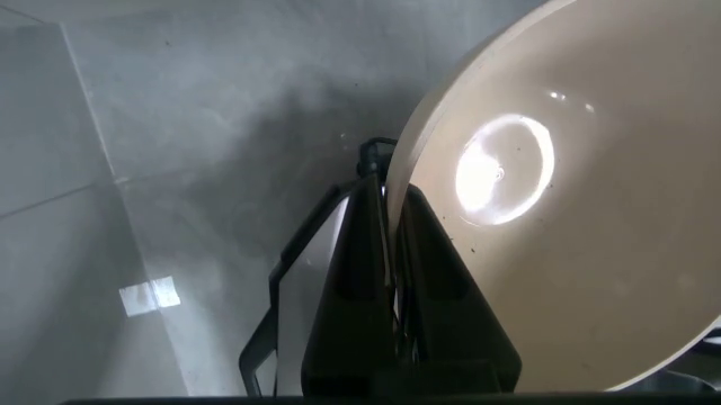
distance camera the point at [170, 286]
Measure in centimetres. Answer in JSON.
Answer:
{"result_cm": 68.4}
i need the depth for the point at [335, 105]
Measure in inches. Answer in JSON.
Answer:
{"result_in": 25.1}
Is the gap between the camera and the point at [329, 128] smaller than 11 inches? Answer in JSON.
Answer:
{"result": false}
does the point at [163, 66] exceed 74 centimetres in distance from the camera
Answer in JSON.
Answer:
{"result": false}
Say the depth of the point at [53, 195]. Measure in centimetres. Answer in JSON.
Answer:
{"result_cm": 48.0}
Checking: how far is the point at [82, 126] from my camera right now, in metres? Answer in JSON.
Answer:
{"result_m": 0.553}
